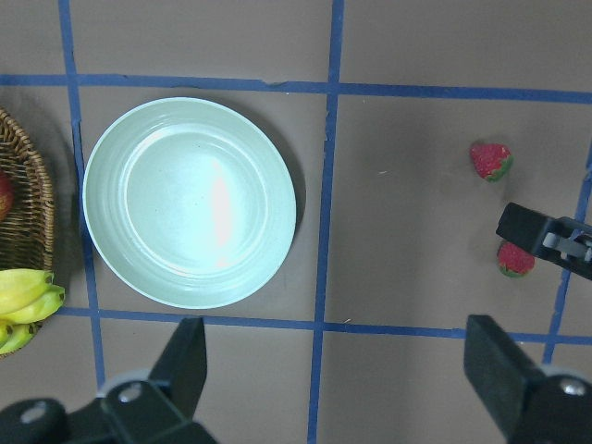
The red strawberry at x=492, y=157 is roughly 3.1 cm across.
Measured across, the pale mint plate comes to 19.2 cm.
